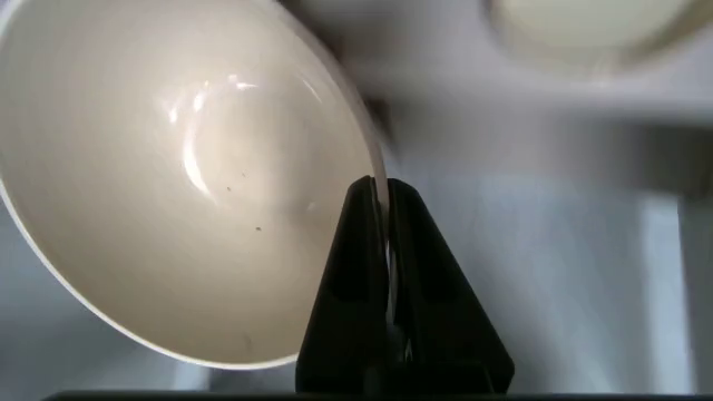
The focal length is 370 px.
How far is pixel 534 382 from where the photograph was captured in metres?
0.59

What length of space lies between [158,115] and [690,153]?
22.19 inches

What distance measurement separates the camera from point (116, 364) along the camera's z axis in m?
0.65

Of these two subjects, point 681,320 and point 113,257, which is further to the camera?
point 681,320

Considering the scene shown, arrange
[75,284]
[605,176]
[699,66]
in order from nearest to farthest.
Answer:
[75,284] < [699,66] < [605,176]

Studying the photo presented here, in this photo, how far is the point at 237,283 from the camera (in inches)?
6.20

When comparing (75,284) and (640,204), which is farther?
(640,204)

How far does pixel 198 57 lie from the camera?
0.15 meters

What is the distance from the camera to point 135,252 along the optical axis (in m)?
0.15

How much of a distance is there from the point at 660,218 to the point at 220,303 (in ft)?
2.14

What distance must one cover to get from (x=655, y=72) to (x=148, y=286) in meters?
0.31

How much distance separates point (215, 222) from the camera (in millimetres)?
167

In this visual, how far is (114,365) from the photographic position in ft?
2.12

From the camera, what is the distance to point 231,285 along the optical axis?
0.16 metres

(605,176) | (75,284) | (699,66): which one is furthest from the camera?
(605,176)

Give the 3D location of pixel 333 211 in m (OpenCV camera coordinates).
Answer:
(-0.008, 0.005, 0.150)

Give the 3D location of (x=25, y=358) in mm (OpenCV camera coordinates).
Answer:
(-469, 227, 518)

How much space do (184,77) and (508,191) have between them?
0.58 metres

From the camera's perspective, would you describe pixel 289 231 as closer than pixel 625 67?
Yes

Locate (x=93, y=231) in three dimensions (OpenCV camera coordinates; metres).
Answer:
(-0.106, 0.013, 0.148)

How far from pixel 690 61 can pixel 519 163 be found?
0.28 m

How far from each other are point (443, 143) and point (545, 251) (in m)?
0.26

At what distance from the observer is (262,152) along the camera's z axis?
159 mm
